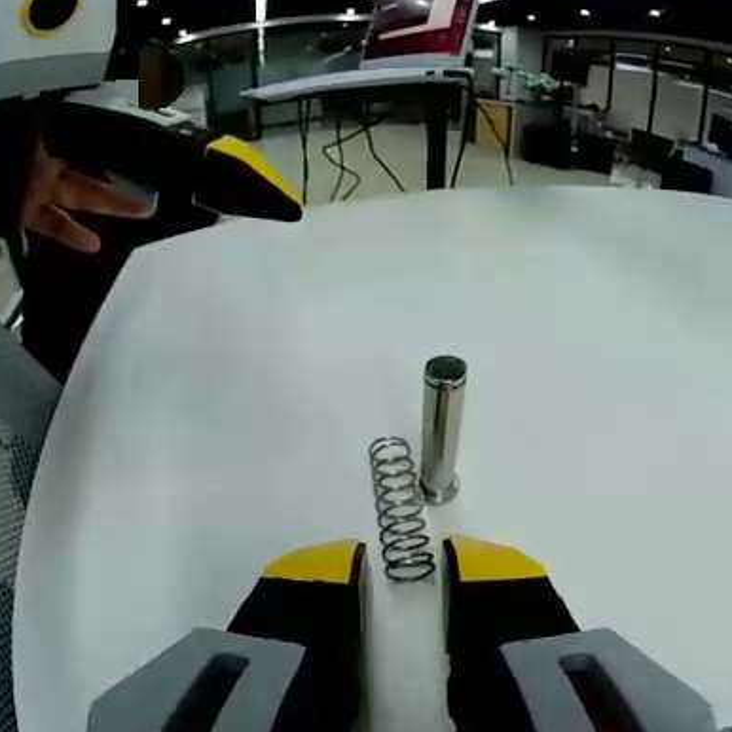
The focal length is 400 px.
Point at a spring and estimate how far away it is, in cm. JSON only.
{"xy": [408, 562], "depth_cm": 11.6}
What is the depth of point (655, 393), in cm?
17.1
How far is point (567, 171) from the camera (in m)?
4.367
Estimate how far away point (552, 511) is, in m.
0.129
